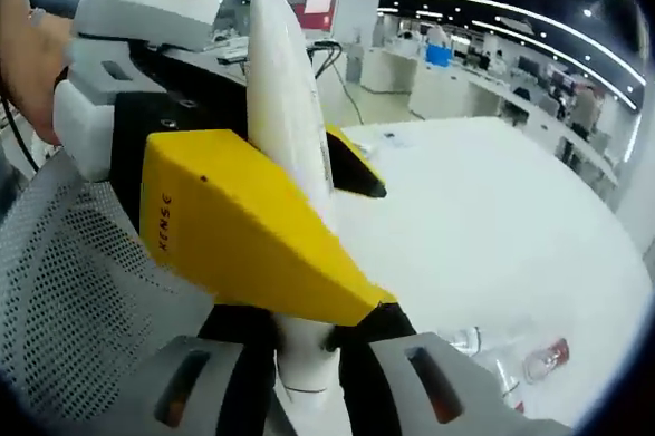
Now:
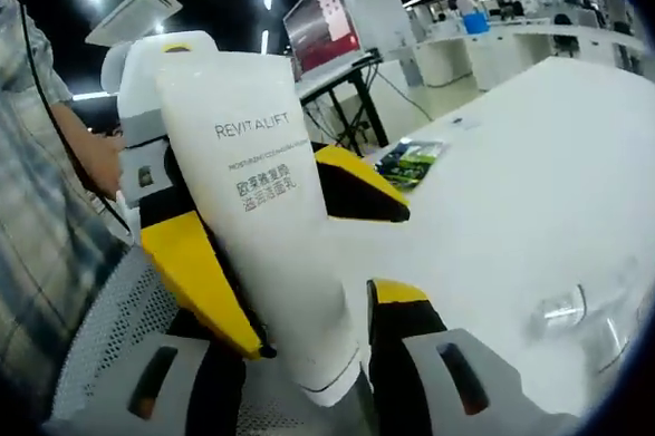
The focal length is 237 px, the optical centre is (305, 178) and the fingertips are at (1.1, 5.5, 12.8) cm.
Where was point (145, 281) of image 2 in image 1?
[40, 230]
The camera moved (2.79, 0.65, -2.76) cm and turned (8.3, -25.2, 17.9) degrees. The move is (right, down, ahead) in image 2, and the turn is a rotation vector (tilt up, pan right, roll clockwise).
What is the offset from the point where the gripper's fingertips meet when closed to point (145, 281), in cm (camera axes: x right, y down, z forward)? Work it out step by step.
Match in image 1: (40, 230)
Lens distortion: too large to triangulate
Estimated depth: about 13.5 cm
Right of the camera: about -12.0 cm
Down from the camera: about 7.7 cm
From the fingertips = (right, down, depth) - fingertips = (-12.0, 7.7, 13.5) - (1.1, 5.5, 12.8) = (-13.1, 2.2, 0.7) cm
Would the fingertips close on that exact spot? no
